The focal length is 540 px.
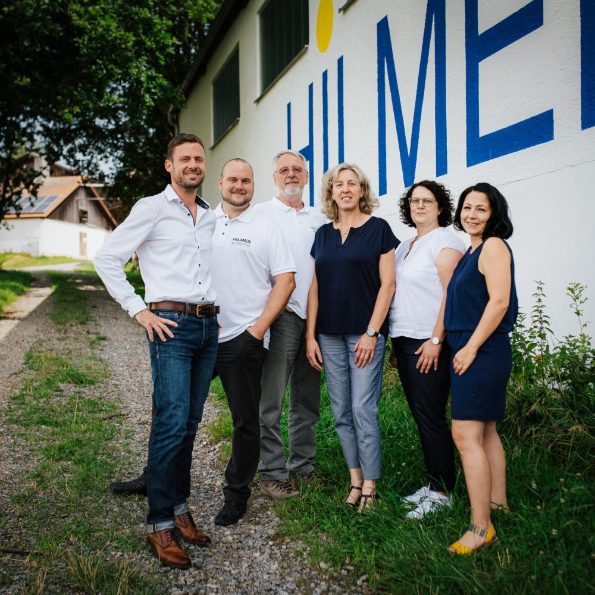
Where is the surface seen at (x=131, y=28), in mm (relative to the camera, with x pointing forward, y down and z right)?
(11445, -5659, -3483)

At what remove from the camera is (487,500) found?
2531 mm

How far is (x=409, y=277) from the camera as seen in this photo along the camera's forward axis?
118 inches

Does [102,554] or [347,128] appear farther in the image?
[347,128]

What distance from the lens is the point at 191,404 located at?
2.98m

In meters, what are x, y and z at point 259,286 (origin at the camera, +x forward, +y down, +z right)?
(3.17, -0.06, -0.22)

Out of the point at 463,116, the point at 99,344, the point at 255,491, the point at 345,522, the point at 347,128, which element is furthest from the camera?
the point at 99,344

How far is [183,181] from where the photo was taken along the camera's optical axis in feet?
9.47

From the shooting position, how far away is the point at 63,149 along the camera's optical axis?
1457cm

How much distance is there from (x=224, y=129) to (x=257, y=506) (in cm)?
1097

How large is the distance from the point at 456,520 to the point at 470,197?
1.61 metres

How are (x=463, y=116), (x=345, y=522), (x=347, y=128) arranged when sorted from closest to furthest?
(x=345, y=522), (x=463, y=116), (x=347, y=128)

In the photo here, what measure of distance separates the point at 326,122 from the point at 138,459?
5.12 metres

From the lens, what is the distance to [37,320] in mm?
10070

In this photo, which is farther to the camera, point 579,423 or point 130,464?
point 130,464

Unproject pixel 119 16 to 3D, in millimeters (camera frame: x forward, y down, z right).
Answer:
(11203, -5785, -3667)

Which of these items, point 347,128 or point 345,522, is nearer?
point 345,522

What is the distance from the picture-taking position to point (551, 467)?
299cm

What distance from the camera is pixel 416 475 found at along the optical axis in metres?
3.32

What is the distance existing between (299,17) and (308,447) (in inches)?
279

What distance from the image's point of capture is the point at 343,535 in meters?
2.84

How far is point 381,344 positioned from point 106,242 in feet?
5.19

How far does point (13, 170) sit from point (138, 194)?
3400 mm
